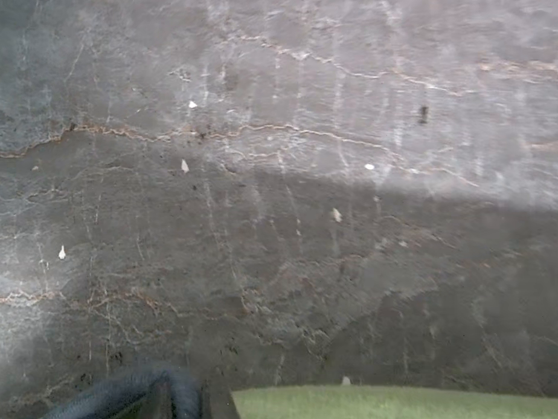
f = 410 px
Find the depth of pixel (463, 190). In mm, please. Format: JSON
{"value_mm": 225}
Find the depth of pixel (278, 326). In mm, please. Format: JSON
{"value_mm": 182}
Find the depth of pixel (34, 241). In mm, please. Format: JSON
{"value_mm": 140}
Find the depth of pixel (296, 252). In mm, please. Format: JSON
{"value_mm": 186}
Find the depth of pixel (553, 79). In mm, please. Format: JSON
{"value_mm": 251}
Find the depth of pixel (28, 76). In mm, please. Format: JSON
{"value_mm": 138}
